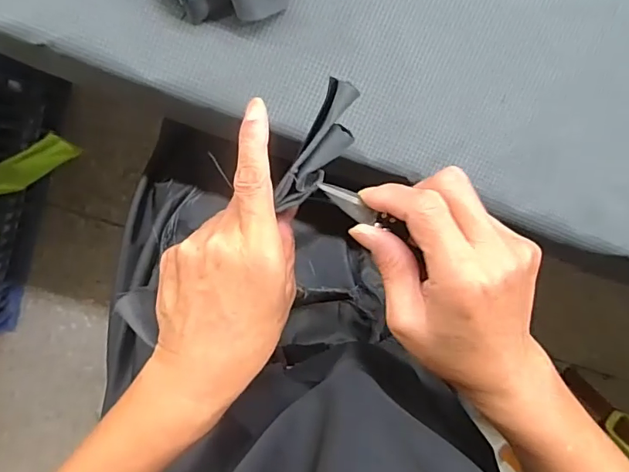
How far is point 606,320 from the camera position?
4.387ft

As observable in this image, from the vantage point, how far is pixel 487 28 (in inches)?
14.18

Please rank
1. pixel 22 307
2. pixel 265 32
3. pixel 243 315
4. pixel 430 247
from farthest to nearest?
pixel 22 307 → pixel 265 32 → pixel 243 315 → pixel 430 247

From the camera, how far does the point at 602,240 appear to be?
1.264 ft

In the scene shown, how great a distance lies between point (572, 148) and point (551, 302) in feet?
3.57

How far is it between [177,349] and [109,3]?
24.1 centimetres

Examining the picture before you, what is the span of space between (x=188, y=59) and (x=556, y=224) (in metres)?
0.30

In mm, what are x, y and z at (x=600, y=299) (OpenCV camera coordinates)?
(755, 168, 1290)

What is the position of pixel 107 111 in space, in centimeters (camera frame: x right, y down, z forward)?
(-49.1, -29.3, 113.7)

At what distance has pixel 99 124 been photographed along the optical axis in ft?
3.73

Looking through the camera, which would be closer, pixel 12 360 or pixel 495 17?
pixel 495 17

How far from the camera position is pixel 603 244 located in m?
0.39

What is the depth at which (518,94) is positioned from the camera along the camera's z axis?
1.196ft

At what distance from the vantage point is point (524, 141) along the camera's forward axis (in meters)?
0.37

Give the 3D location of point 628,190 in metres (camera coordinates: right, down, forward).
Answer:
(0.245, -0.035, 0.382)

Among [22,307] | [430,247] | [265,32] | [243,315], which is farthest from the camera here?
[22,307]

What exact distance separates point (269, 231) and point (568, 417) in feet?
0.61

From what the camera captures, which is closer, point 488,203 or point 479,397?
point 479,397

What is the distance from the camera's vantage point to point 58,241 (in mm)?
1173

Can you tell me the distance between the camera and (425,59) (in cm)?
35.6

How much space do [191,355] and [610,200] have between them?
336 millimetres

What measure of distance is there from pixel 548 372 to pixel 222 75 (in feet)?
0.90

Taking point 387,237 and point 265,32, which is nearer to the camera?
point 387,237
